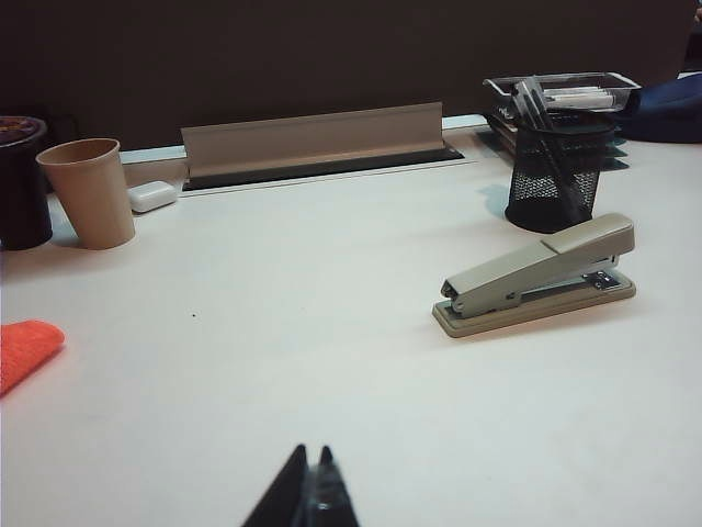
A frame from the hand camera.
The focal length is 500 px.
Prompt: Work out how far pixel x=67, y=54 is from the camera's viewpoint. Roughly is fine. Reply in plain English.
Response: Somewhere near 25 inches.

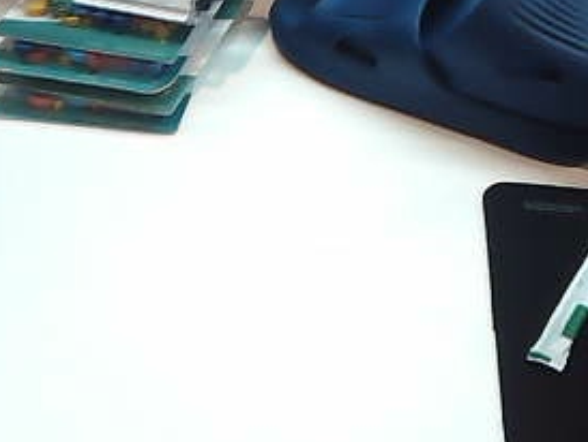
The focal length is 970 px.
Prompt: Work out how far pixel x=207, y=172 is from the camera's viewpoint. Roughly is fine. Reply in plain English.
Response: Somewhere near 24 inches.

